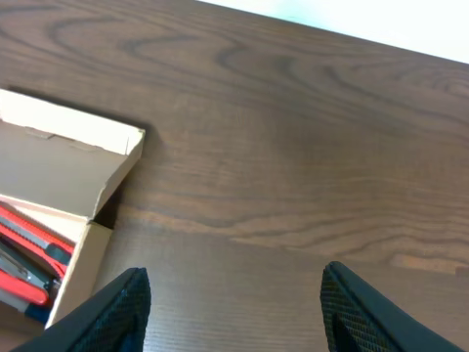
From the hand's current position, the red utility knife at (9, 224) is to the left.
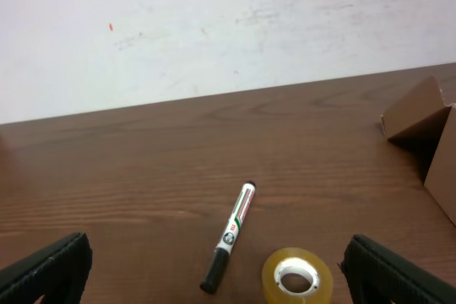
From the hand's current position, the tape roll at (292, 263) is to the right.
